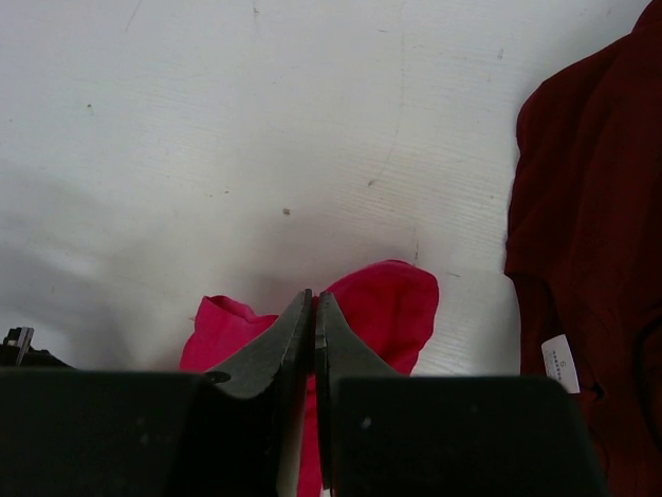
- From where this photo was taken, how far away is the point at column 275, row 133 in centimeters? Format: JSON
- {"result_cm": 34.1}
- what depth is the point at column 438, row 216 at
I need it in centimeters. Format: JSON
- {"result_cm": 32.2}
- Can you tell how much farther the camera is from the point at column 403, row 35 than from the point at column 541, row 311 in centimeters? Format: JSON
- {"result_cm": 4.5}
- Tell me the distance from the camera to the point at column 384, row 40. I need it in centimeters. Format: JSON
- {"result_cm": 31.6}
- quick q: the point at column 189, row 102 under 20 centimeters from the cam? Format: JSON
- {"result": false}
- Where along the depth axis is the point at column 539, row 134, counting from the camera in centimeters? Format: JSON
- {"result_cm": 27.5}
